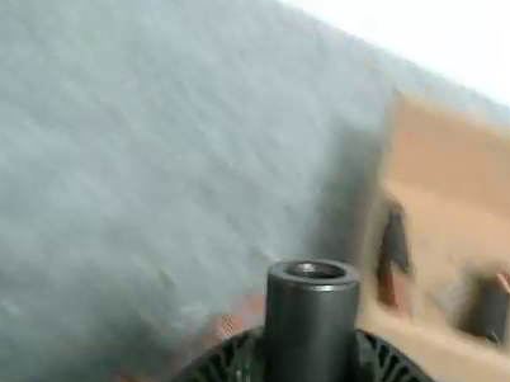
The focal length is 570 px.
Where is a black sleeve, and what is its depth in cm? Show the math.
Location: (310, 348)
Opposite edges: (262, 350), (349, 361)
Apparent size = √((349 - 262)² + (361 - 350)²) = 88 px
Physical size ≈ 1.8 cm
Depth = focal length · physical size / apparent size = 570 · 1.8 / 88 = 11.7 cm
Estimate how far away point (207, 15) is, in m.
0.39
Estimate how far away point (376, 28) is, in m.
0.43
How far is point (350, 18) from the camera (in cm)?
43.5
